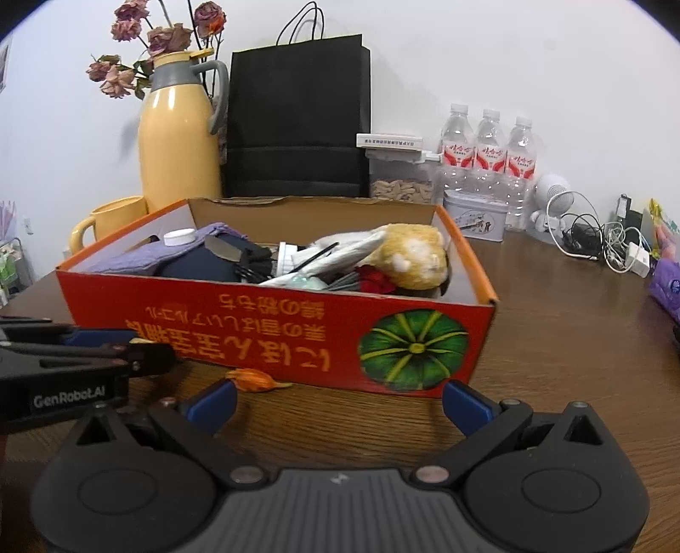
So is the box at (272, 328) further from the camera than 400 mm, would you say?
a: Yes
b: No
b
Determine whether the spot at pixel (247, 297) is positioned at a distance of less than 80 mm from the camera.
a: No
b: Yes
a
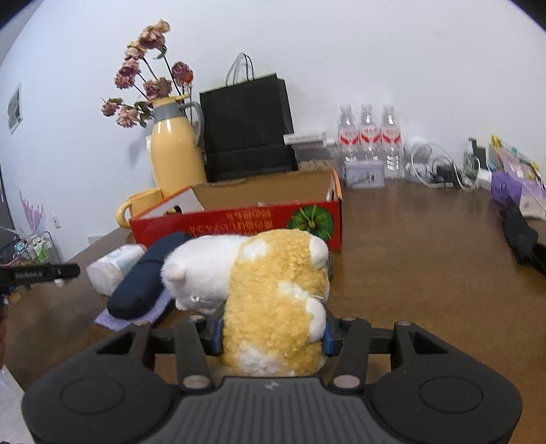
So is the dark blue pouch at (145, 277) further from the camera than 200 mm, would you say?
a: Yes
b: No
a
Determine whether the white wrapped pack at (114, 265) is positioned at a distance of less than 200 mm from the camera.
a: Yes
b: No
b
